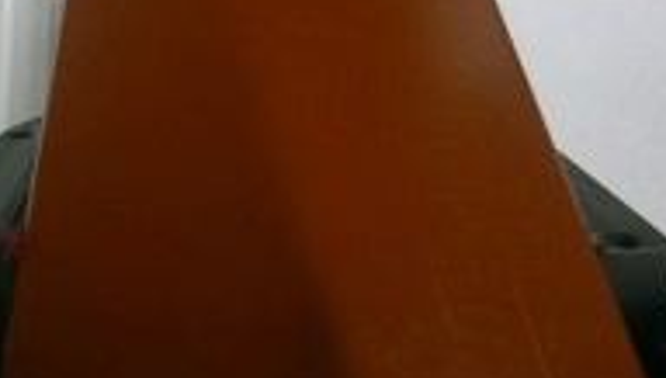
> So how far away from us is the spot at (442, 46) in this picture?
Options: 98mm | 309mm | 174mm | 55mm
98mm
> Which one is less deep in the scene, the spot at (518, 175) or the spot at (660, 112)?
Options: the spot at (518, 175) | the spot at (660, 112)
the spot at (518, 175)
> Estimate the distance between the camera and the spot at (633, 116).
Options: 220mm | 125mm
220mm
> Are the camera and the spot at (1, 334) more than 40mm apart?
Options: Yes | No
Yes
